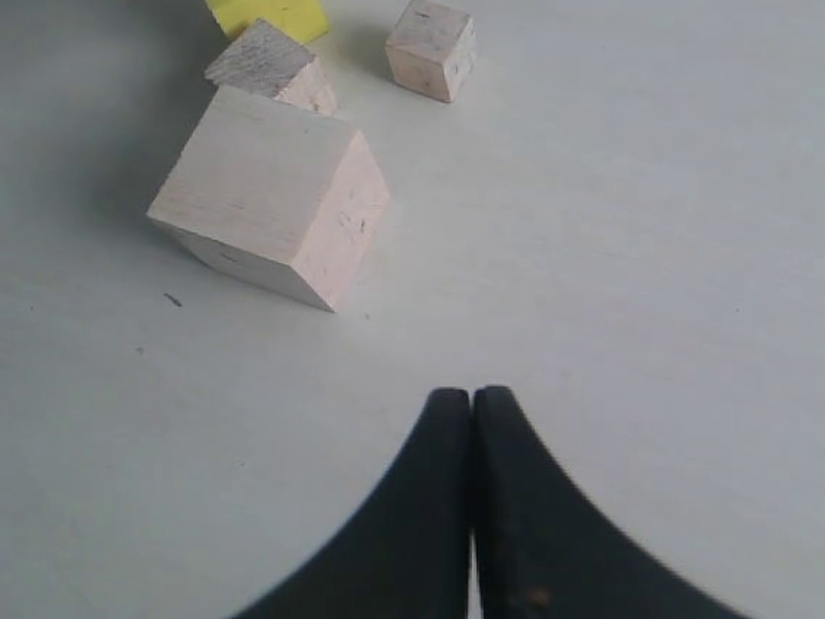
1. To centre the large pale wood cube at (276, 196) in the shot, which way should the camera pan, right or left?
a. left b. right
a
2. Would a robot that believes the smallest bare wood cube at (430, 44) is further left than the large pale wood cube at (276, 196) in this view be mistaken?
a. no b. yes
b
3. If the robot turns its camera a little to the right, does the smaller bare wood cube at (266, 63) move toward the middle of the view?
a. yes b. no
b
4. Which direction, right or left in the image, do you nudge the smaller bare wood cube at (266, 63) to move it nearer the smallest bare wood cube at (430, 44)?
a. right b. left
a
